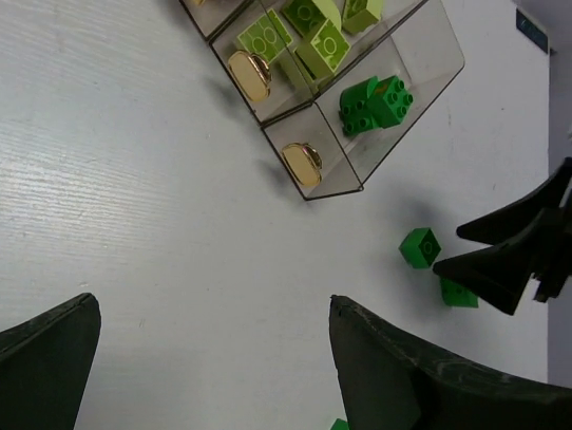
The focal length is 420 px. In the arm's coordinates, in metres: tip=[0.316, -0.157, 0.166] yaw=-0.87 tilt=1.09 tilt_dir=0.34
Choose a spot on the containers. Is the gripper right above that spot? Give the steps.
Containers: at (330, 180)
Going straight down, the gripper lands at: (93, 300)
Offset right in the image ≈ 0.175 m
Offset up in the image ≈ 0.097 m
Image right, in the arm's axes = (cos(yaw), sin(yaw)) = (cos(-0.87), sin(-0.87)) = (0.645, -0.764)
Image up, in the arm's axes = (-sin(yaw), cos(yaw)) = (0.764, 0.645)
Move = offset right × image right + offset up × image up = 0.175 × (0.645, -0.764) + 0.097 × (0.764, 0.645) = (0.187, -0.071) m
New position = tip + move = (0.316, -0.157) + (0.187, -0.071) = (0.503, -0.228) m
Distance to move = √(0.187² + (-0.071)²) = 0.200 m
Lined up (within 0.02 m)? 0.200 ≥ 0.02, so no
